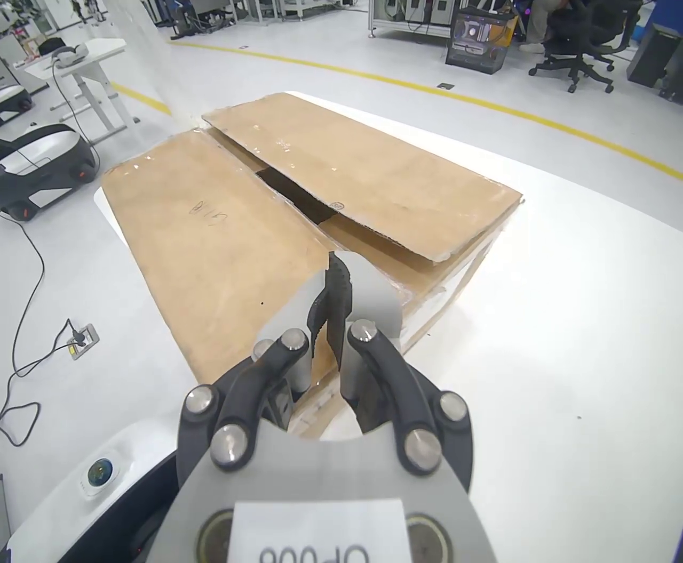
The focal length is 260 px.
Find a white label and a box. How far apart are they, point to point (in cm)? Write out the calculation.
White label: at (354, 530), depth: about 4.4 cm
Box: at (231, 214), depth: about 19.5 cm
Offset across the image: about 12.4 cm
Depth offset = 19.5 - 4.4 = 15.1 cm
Distance = sqrt(offset across the image^2 + depth offset^2) = sqrt(12.4^2 + 15.1^2) = 19.5 cm
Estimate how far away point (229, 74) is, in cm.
256.0
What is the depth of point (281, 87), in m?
2.226
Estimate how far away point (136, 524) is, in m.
0.458
